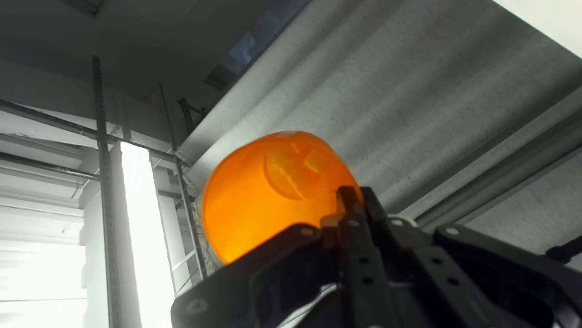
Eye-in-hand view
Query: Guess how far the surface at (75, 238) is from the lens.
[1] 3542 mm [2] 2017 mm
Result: 2
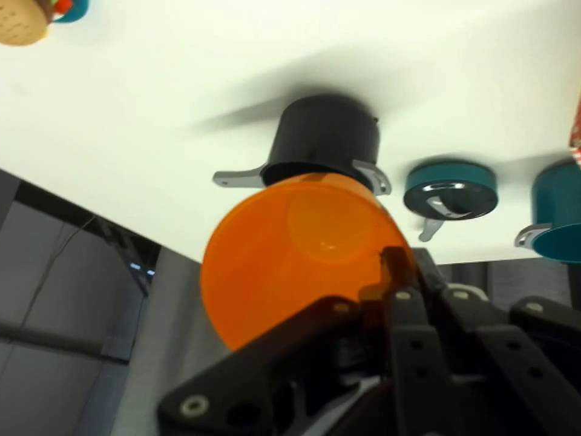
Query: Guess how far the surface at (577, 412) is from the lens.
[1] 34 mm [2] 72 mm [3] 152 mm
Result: 2
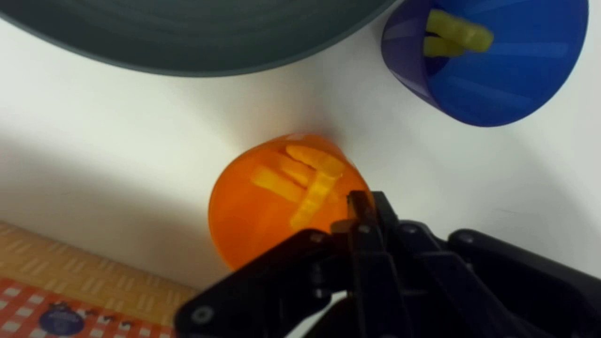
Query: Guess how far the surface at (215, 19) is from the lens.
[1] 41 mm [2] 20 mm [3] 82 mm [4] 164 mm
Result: 4
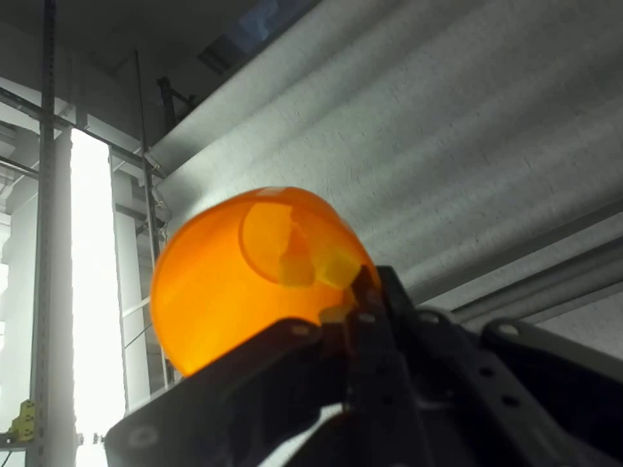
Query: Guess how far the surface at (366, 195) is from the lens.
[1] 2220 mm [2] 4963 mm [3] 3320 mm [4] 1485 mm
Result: 4
